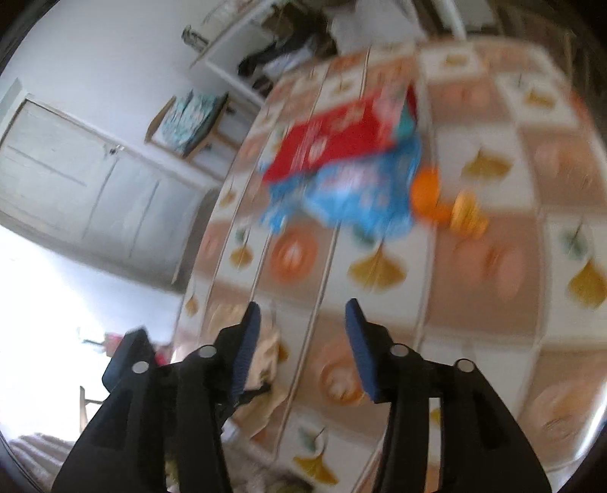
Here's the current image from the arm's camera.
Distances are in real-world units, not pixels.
Operator: Based on this photo, what's the distance between the point at x=139, y=286 and the point at x=474, y=380?
Robot: About 164.0 cm
Operator: Let me know the depth of the point at x=158, y=310.
Robot: About 135.6 cm
Operator: From the camera's point of view, which is nearer: the point at x=474, y=380 or the point at x=139, y=286?
Robot: The point at x=474, y=380
